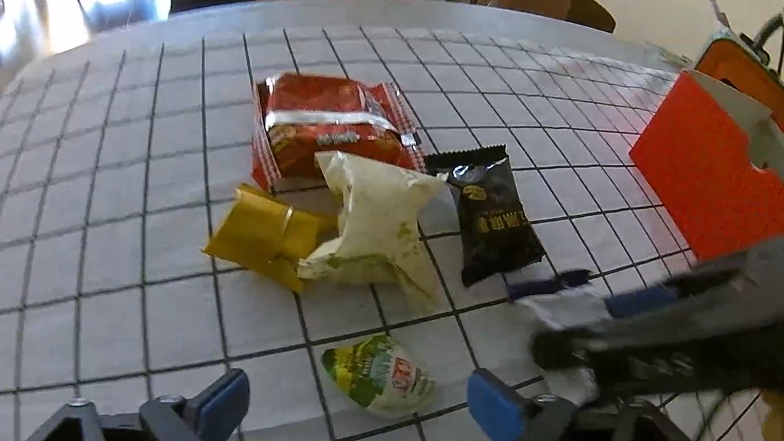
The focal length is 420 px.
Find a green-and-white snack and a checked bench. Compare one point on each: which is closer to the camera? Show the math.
Green-and-white snack: at (381, 376), depth ≈ 17.2 cm
Checked bench: at (82, 237), depth ≈ 20.6 cm
Depths: 17.2 < 20.6
Closer: green-and-white snack
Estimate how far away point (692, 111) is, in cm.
24.9
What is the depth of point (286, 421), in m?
0.174
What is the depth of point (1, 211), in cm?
20.5
